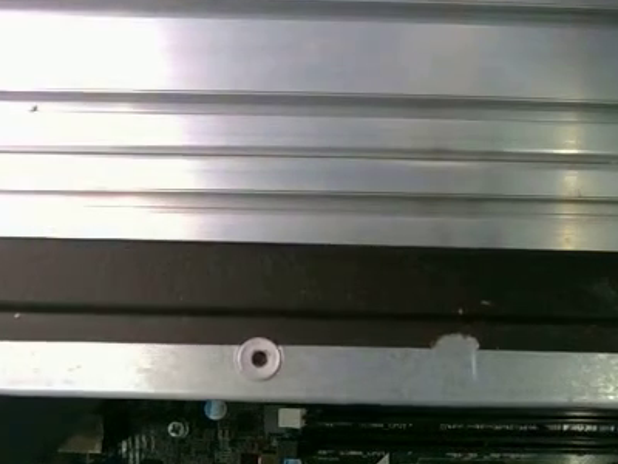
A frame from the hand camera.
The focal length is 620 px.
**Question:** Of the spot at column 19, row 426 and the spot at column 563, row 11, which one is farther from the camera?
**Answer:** The spot at column 563, row 11 is more distant.

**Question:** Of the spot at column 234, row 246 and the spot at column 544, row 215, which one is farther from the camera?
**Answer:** The spot at column 544, row 215 is more distant.

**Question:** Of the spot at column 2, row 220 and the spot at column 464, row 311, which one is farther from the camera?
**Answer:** The spot at column 2, row 220 is more distant.

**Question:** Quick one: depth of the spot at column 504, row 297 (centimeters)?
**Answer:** That's 6.9 cm.

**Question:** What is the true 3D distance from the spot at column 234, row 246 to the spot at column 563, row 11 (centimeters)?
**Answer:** My estimate is 23.2 cm.

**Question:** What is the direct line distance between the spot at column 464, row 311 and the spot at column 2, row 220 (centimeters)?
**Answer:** Close to 23.8 cm.

